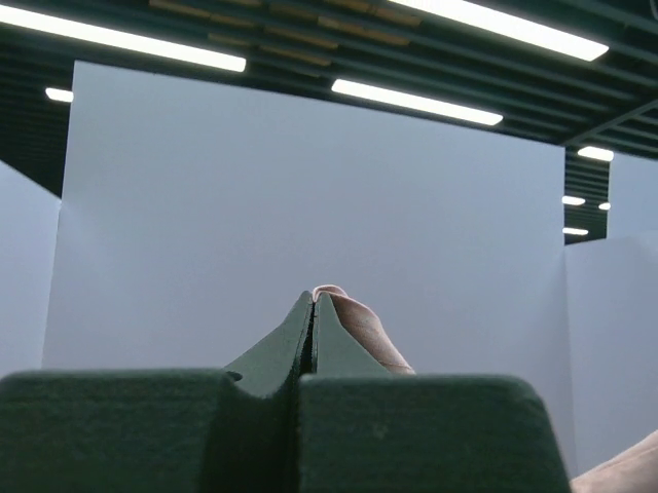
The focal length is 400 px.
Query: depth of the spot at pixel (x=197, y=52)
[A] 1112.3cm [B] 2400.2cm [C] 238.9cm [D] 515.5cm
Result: C
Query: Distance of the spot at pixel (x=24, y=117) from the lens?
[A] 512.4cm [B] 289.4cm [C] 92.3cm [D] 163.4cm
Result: B
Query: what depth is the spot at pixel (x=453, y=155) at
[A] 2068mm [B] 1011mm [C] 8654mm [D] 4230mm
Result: B
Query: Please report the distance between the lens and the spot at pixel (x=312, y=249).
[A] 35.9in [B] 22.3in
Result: A
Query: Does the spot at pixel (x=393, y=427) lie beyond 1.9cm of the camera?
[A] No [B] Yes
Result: B
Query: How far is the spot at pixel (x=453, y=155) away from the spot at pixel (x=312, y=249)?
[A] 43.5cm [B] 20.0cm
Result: A
